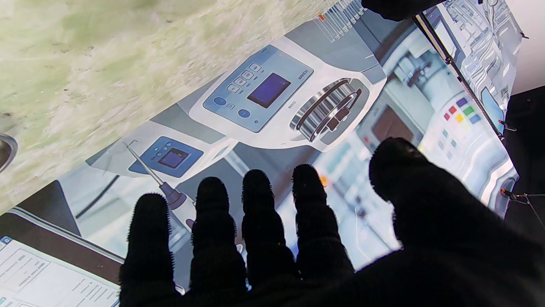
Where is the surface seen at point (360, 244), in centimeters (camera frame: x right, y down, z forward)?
(25.4, 26.5, 67.5)

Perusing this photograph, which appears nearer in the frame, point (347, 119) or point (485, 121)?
point (347, 119)

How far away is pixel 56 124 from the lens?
0.866 ft

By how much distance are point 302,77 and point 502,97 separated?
5.434 feet

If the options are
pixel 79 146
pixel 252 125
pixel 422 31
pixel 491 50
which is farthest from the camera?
pixel 491 50

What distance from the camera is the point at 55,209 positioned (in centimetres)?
44.2

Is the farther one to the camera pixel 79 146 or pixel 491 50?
pixel 491 50

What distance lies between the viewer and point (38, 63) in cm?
17.9

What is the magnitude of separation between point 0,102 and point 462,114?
1424mm

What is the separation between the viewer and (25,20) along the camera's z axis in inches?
5.71

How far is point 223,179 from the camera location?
0.571 metres

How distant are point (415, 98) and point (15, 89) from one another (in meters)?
1.157

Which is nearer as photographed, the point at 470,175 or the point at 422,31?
the point at 470,175

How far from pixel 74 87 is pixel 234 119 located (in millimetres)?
400

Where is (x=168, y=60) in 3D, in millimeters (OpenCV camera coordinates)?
(-146, -130, 325)

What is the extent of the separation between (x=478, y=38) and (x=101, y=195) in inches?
86.14

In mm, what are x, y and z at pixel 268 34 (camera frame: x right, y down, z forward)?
(-9, -296, 583)

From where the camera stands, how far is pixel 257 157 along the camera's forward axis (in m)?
0.619

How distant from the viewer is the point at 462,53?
4.477 ft

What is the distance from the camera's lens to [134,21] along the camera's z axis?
0.216 meters

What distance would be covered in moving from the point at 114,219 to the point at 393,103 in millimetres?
972

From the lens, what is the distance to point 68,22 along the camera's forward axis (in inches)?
6.62

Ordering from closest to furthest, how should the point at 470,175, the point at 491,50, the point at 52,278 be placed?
the point at 52,278, the point at 470,175, the point at 491,50
